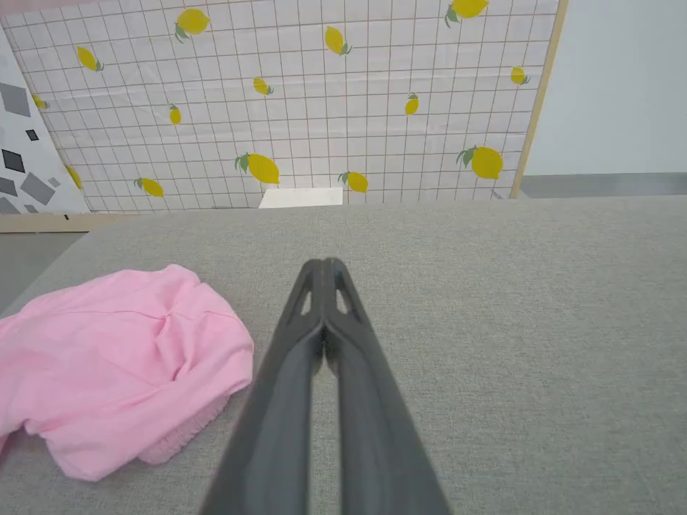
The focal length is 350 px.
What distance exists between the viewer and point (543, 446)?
0.21m

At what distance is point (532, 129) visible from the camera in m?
0.86

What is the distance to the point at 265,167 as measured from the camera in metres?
0.91

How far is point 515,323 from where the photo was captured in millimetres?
281

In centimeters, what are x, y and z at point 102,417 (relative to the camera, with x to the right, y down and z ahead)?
(-13.1, 8.8, 17.9)

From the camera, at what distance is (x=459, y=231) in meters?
0.39

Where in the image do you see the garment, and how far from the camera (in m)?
(84, 380), 0.194 m

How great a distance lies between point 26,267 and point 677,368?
1.33 metres

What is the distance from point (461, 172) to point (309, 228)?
0.66 metres

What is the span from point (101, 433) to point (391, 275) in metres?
0.24

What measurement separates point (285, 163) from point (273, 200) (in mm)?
103

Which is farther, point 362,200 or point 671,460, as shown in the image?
point 362,200

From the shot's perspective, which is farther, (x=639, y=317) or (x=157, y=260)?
(x=157, y=260)

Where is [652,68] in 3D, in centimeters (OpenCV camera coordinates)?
(82.9, -50.8, 95.0)

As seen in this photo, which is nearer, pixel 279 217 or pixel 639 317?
pixel 639 317

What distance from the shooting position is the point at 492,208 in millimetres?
435

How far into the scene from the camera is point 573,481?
199 millimetres

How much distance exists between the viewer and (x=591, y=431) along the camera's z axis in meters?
0.22
